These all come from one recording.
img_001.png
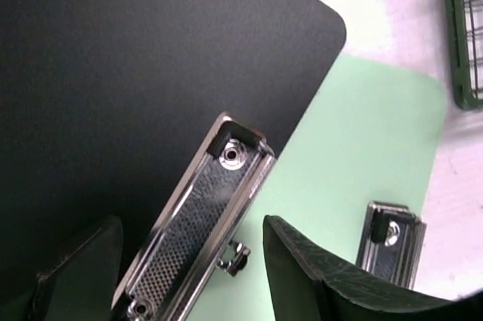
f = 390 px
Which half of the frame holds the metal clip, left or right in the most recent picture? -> right
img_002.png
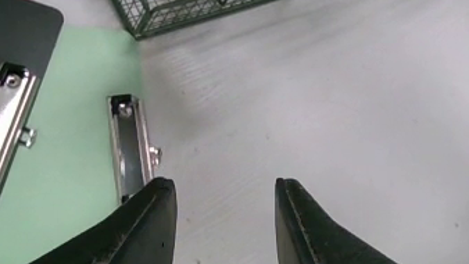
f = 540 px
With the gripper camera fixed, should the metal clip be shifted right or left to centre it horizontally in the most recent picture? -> right
